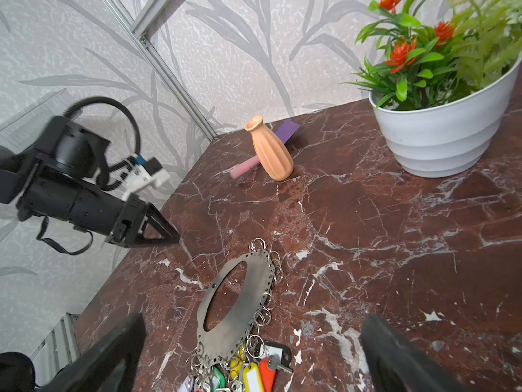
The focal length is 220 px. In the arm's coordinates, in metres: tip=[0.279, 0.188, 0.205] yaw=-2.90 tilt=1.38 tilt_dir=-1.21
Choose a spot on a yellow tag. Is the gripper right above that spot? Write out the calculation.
Yellow tag: pixel (252, 379)
Spot straight below the gripper: below the picture
Error right in the picture ≈ -0.114 m
Error up in the picture ≈ 0.032 m
Picture right, in the arm's axes = (cos(yaw), sin(yaw)) = (cos(-2.90), sin(-2.90)) = (-0.971, -0.239)
Picture up, in the arm's axes = (-sin(yaw), cos(yaw)) = (0.239, -0.971)
Move = error right × picture right + error up × picture up = -0.114 × (-0.971, -0.239) + 0.032 × (0.239, -0.971) = (0.118, -0.004) m
New position = tip + move = (0.279, 0.188) + (0.118, -0.004) = (0.397, 0.184) m
Distance to move = √(0.118² + (-0.004)²) = 0.118 m
Lined up (within 0.02 m)? 0.118 ≥ 0.02, so no
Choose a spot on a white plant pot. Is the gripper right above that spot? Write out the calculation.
White plant pot: pixel (437, 139)
Spot straight below the gripper: below the picture
Error right in the picture ≈ 0.172 m
Error up in the picture ≈ 0.179 m
Picture right, in the arm's axes = (cos(yaw), sin(yaw)) = (cos(-2.90), sin(-2.90)) = (-0.971, -0.239)
Picture up, in the arm's axes = (-sin(yaw), cos(yaw)) = (0.239, -0.971)
Move = error right × picture right + error up × picture up = 0.172 × (-0.971, -0.239) + 0.179 × (0.239, -0.971) = (-0.124, -0.215) m
New position = tip + move = (0.279, 0.188) + (-0.124, -0.215) = (0.155, -0.027) m
Distance to move = √((-0.124)² + (-0.215)²) = 0.248 m
Lined up (within 0.02 m)? 0.248 ≥ 0.02, so no
